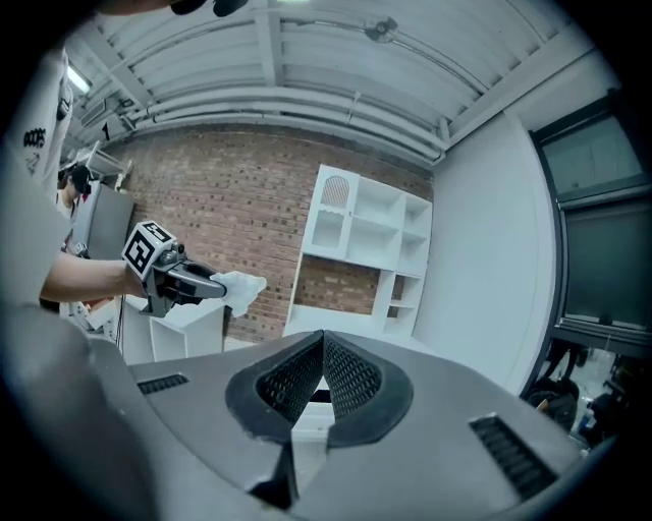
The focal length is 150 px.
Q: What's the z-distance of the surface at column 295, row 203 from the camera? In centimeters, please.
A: Around 135.8 centimeters.
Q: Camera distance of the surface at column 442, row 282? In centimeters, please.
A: 121.7 centimeters or so.
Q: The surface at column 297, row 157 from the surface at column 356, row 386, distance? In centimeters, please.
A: It comes to 170.7 centimeters.
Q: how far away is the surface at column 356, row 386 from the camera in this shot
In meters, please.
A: About 0.072 meters from the camera.
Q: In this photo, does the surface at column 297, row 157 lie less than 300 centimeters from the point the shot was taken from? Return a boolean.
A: True
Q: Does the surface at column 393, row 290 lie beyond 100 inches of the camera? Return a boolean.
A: False
